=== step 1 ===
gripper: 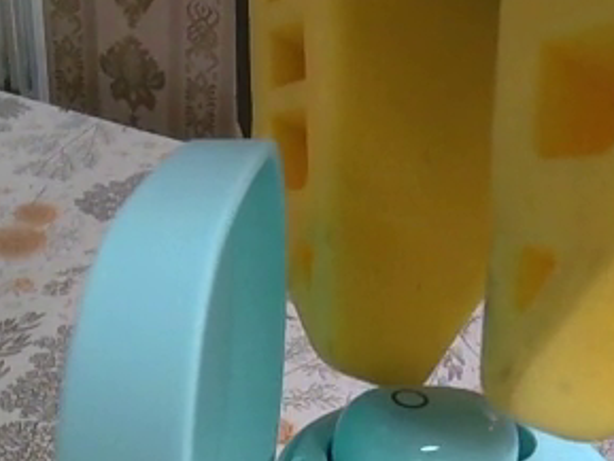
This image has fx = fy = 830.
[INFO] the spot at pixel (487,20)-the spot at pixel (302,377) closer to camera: the spot at pixel (487,20)
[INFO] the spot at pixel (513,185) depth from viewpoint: 7.0 centimetres
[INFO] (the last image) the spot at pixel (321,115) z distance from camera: 10.0 centimetres
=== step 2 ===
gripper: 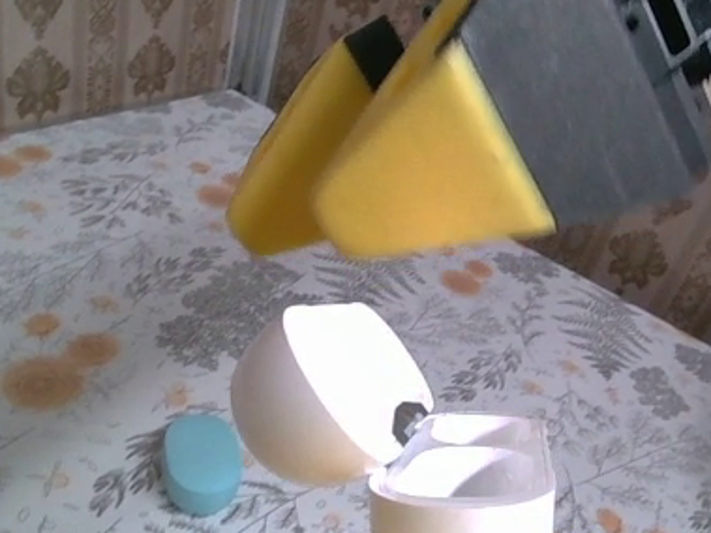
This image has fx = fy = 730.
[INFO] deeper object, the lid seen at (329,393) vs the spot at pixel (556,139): the spot at pixel (556,139)
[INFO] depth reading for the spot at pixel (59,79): 76.9 centimetres
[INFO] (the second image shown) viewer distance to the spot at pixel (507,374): 58.1 centimetres
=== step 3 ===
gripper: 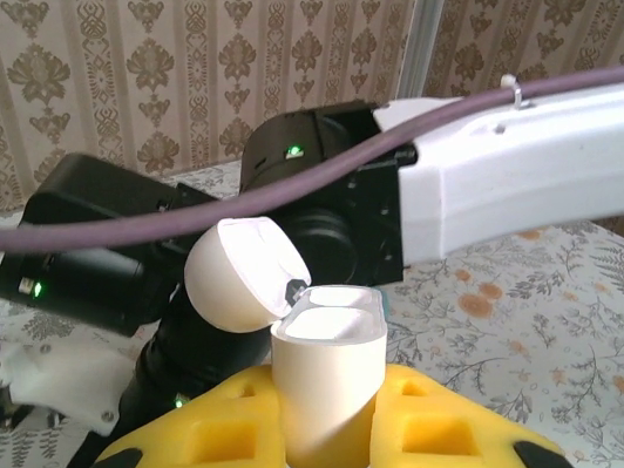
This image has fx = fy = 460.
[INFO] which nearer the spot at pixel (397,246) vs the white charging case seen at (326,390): the white charging case seen at (326,390)
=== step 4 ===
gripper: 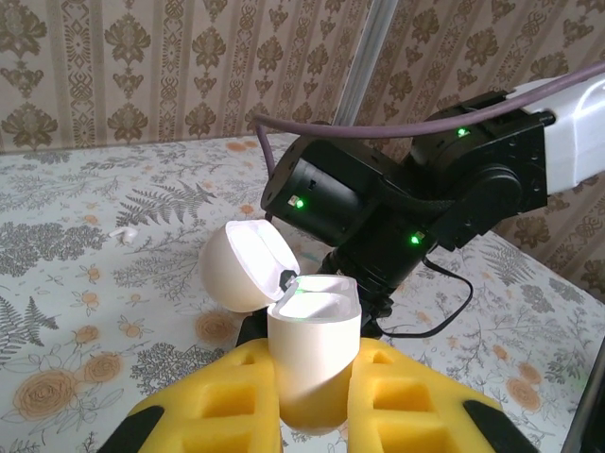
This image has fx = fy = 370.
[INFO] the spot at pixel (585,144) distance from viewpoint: 21.0 centimetres
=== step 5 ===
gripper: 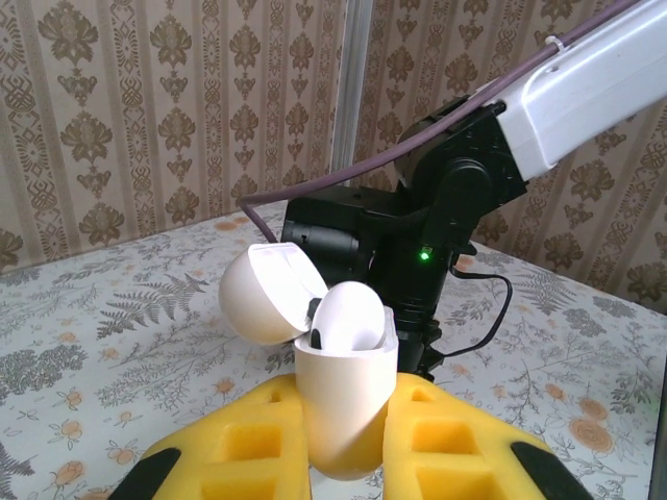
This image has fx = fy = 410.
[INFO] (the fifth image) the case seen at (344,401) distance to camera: 7.8 centimetres
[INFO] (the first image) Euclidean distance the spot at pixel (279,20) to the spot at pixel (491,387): 5.9 centimetres
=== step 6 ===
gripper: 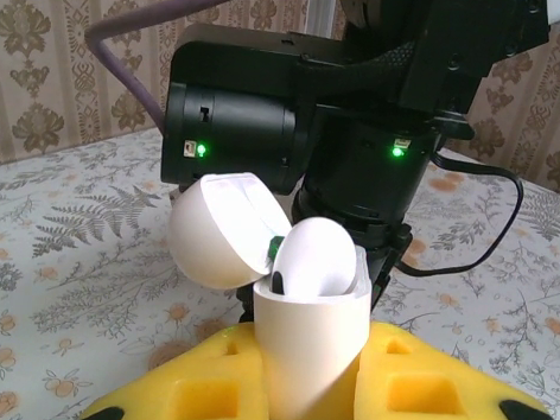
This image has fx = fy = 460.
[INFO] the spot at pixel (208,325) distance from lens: 40.9 centimetres
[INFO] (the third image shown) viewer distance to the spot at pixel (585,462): 38.8 centimetres
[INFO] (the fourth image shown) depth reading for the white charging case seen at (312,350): 7.5 centimetres
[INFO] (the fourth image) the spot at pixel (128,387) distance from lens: 31.0 centimetres
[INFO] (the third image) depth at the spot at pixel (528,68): 80.5 centimetres
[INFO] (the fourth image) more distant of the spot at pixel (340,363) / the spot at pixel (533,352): the spot at pixel (533,352)
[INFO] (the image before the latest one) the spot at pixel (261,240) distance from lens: 70.4 centimetres
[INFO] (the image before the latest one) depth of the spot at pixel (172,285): 55.2 centimetres
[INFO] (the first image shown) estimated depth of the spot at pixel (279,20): 11.0 centimetres
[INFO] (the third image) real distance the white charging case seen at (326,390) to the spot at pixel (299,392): 0.5 centimetres
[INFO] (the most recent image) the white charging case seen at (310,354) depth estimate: 7.7 centimetres
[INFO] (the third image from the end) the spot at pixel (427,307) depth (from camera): 50.2 centimetres
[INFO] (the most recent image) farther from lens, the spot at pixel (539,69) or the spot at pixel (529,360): the spot at pixel (539,69)
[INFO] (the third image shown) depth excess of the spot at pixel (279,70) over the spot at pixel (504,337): 28.6 centimetres
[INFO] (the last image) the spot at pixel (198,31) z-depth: 19.0 centimetres
